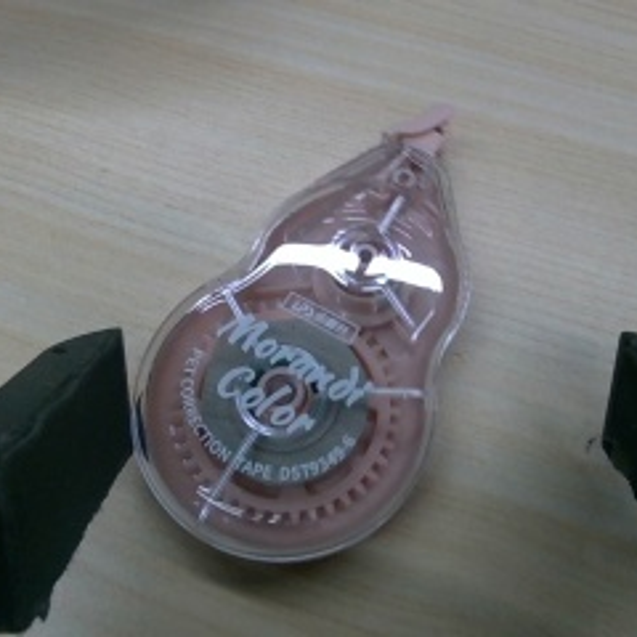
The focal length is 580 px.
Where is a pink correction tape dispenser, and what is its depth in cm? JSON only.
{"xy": [311, 399], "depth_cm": 8.5}
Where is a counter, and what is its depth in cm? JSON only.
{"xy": [19, 160], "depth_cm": 13.3}
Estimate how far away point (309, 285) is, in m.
0.090
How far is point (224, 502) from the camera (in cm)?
8.3
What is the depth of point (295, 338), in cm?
8.7
